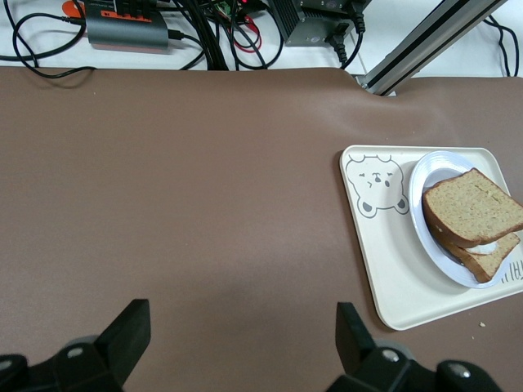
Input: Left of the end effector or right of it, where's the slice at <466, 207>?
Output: Right, that's it.
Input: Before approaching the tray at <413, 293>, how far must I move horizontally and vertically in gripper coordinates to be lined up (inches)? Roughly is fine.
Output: It's 9 in right and 4 in down.
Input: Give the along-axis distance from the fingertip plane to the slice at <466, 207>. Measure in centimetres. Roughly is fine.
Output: 30 cm ahead.
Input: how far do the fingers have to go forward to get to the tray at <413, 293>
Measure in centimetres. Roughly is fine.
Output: Approximately 28 cm.
